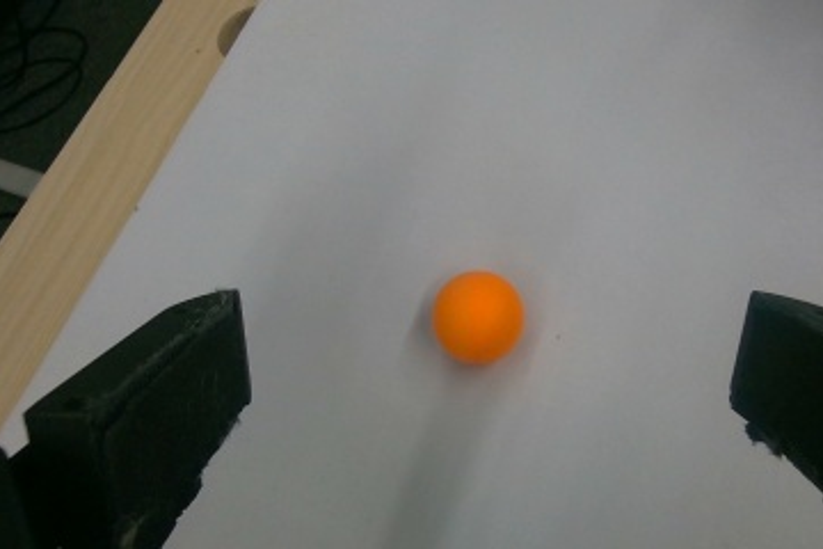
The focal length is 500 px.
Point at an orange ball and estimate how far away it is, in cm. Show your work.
Location: (476, 309)
Endpoints: (477, 273), (477, 364)
Span in pixels = 364 - 273 = 91 px
True span: about 3.9 cm
Distance from the camera = focal length * true span / span in pixels = 500 * 3.9 / 91 = 21.4 cm
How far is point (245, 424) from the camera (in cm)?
24.6
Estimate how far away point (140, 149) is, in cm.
33.5
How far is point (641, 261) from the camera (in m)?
0.245
